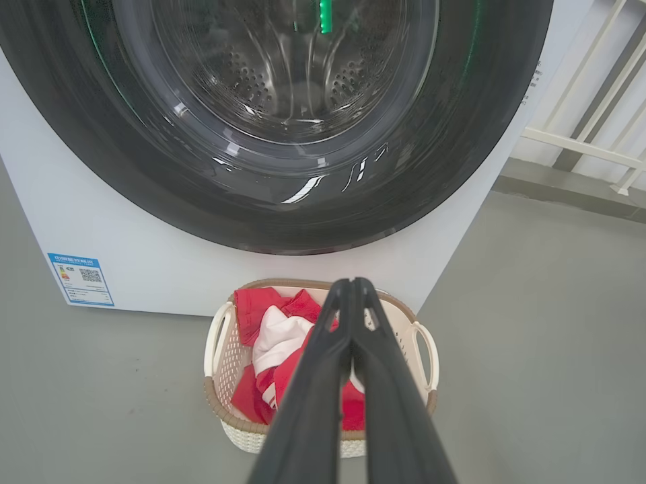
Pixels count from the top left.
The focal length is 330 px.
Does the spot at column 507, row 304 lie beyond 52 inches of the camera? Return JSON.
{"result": false}
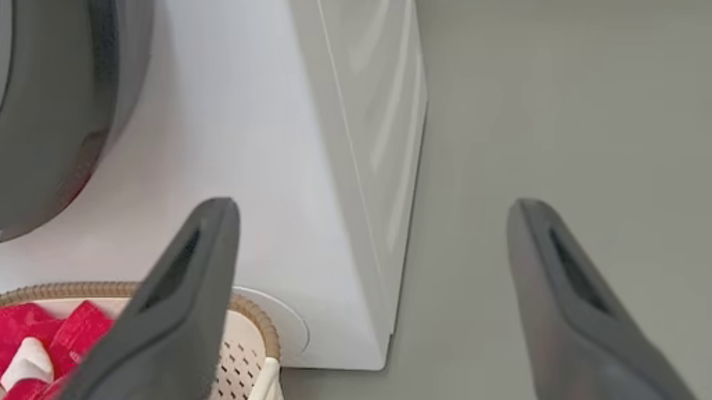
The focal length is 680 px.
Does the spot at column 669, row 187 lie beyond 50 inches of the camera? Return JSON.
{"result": false}
